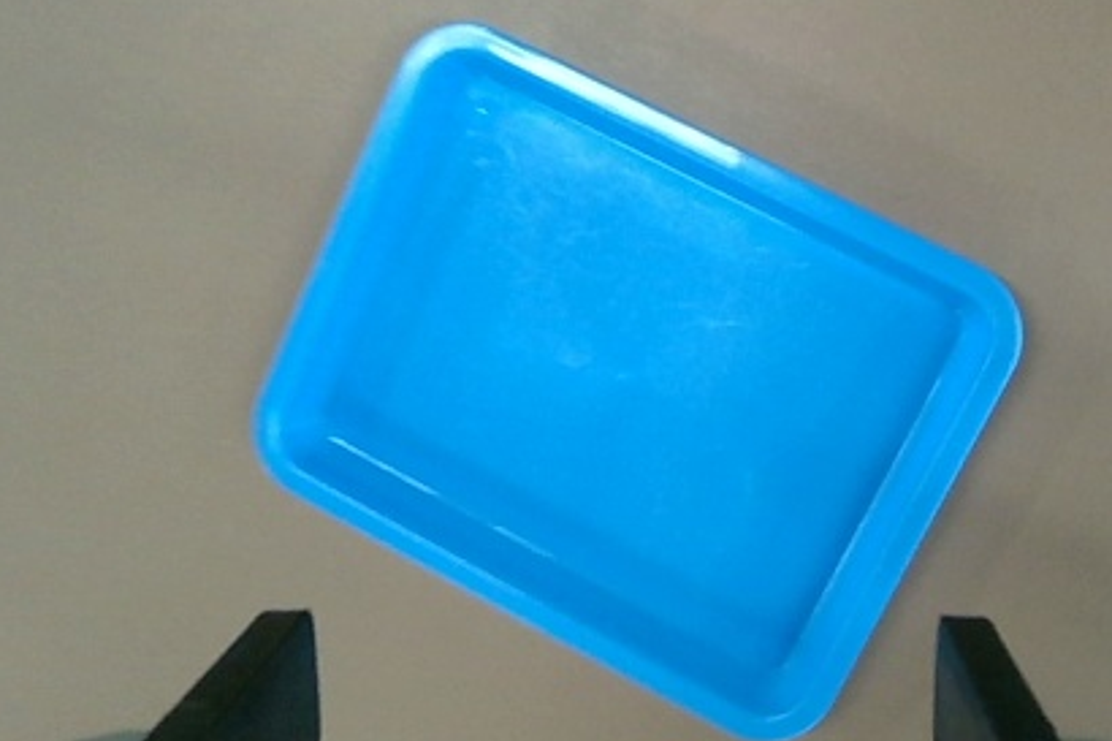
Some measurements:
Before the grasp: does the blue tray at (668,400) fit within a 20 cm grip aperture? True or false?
False.
